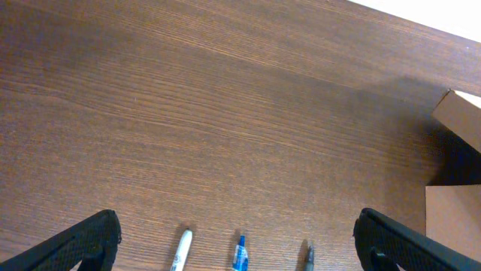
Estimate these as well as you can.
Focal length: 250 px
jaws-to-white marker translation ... left 2.2 inches, then down 5.2 inches, then forward 4.1 inches
